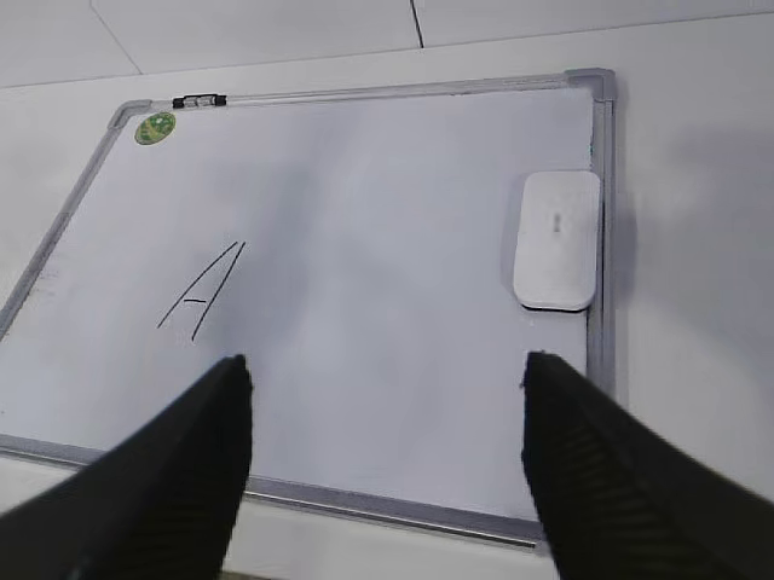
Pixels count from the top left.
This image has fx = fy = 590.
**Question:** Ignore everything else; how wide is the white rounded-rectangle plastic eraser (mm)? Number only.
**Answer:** 61

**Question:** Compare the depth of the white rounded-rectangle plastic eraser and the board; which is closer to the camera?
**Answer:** white rounded-rectangle plastic eraser

